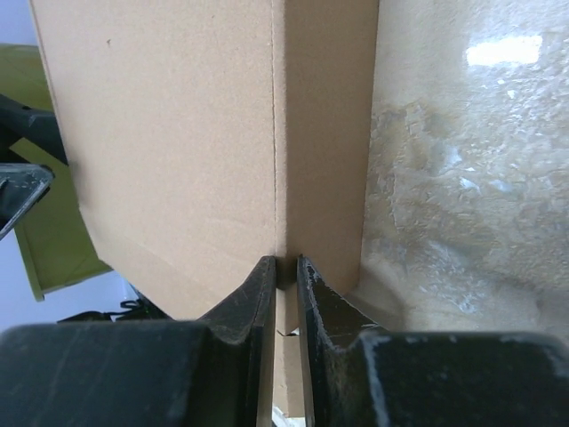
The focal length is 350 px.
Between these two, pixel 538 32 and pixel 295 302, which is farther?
pixel 295 302

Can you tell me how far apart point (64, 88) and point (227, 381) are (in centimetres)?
30.8

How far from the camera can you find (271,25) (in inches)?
4.47

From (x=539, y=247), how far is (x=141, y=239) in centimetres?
23.0

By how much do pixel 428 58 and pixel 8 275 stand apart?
35.96 inches

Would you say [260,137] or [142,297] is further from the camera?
[142,297]

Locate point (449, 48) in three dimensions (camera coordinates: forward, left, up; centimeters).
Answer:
(13.0, -5.9, 6.4)

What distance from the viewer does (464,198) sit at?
138 millimetres

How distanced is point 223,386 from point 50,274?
1.902 ft

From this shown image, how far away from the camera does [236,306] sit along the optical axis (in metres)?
0.088

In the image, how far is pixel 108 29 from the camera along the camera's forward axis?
19.3 cm

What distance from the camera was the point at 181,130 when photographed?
16.8 cm

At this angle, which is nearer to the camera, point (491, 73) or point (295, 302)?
point (491, 73)

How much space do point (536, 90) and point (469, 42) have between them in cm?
2.9

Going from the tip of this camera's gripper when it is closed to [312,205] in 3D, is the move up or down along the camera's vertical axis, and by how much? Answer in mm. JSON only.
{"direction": "up", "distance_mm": 23}

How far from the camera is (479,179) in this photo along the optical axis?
132 millimetres

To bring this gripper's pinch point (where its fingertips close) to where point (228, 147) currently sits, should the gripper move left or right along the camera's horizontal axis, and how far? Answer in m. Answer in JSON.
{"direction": "left", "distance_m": 0.025}

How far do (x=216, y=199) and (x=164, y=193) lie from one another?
2.07 inches

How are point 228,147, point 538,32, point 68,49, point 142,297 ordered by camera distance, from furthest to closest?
point 142,297
point 68,49
point 228,147
point 538,32

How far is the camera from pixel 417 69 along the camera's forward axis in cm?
14.1

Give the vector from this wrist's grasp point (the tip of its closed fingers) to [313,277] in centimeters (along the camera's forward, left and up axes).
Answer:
(-3.6, -0.8, -0.1)

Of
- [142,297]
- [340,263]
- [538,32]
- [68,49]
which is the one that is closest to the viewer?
[538,32]

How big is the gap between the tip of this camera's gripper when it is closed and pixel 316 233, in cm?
1.7

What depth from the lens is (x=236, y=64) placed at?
0.423ft

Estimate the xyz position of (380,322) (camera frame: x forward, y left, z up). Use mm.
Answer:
(190, -49, -56)

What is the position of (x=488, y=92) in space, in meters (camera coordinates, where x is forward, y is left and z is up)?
(0.122, -0.070, 0.045)

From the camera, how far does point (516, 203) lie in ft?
0.405
